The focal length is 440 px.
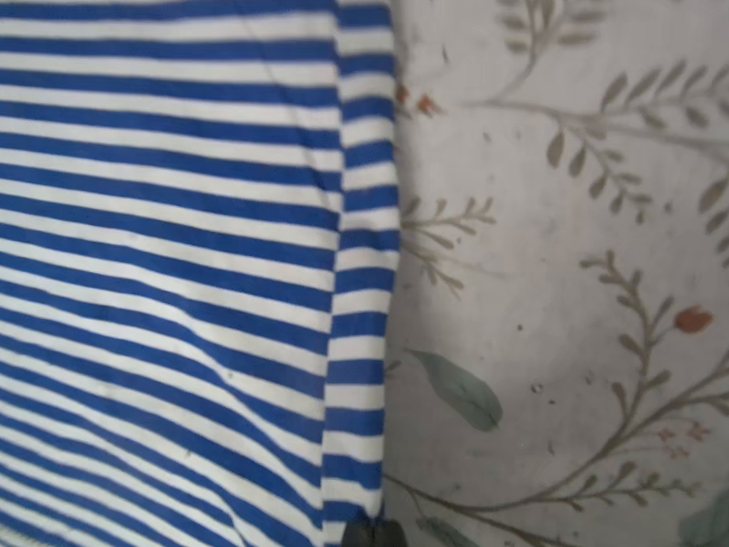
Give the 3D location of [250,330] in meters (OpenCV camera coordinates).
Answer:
(-0.032, 0.015, 0.121)

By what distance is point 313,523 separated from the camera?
119 millimetres

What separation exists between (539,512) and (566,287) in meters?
0.05

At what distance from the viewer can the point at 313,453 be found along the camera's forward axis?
0.388 ft

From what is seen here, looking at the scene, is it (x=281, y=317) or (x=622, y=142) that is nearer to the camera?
(x=622, y=142)

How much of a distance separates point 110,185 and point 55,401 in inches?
2.92

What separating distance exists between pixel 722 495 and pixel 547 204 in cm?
7.0

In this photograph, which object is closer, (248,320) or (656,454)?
(656,454)

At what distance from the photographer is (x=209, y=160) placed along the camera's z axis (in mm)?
120

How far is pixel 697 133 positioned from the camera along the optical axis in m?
0.09

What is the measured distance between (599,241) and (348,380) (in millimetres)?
66

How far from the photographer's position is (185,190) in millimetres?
123

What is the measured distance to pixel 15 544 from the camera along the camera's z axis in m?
0.16

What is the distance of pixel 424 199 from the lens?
0.357 ft

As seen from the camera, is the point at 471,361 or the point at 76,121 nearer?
the point at 471,361

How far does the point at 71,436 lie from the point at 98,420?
15mm

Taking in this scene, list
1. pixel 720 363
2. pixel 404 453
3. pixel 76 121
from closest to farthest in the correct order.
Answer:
pixel 720 363
pixel 404 453
pixel 76 121

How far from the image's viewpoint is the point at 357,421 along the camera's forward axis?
10.8 centimetres

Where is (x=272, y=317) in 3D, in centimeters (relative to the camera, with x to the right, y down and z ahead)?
(-2.5, 1.1, 11.9)

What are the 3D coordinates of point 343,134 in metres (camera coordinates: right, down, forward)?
(-0.005, -0.031, 0.109)

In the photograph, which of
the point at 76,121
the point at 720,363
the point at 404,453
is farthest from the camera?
the point at 76,121

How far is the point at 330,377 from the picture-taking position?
111mm

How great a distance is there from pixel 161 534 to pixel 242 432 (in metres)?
0.05
